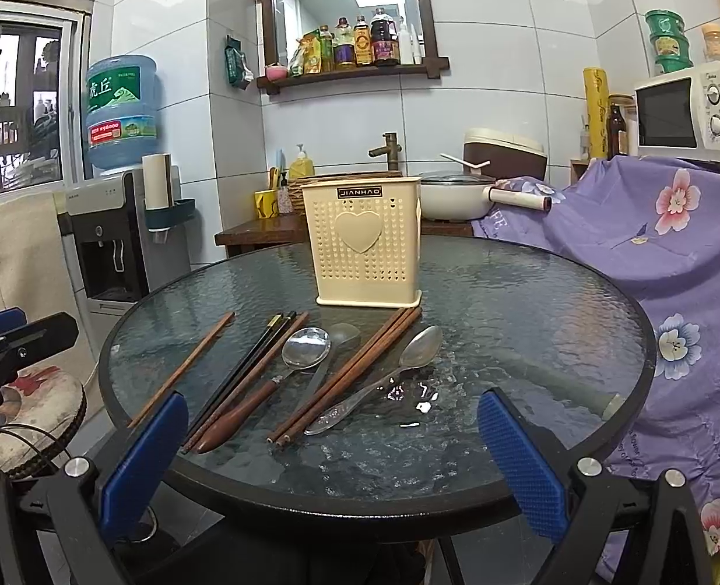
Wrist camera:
<question>Tell me how far into the scene the point at 572,371 sits, measured from the camera. (in cm)</question>
<answer>28.7</answer>
<question>What's the depth of the point at 146,112 in this frame? (in cm)</question>
<answer>92.1</answer>
<question>Now find how far the point at 165,92 is from the point at 97,483. (in cm)</question>
<answer>136.9</answer>
<question>Farther one, the point at 165,92 or the point at 288,278?</question>
<answer>point at 165,92</answer>
<question>Which lies at the greater depth: the point at 192,164 or the point at 173,414?</question>
<answer>point at 192,164</answer>
<question>Need depth of the point at 97,483 from the camera. (in cm)</question>
<answer>5.7</answer>
<question>The point at 192,164 and the point at 288,278: distance? (in cm)</question>
<answer>78.4</answer>
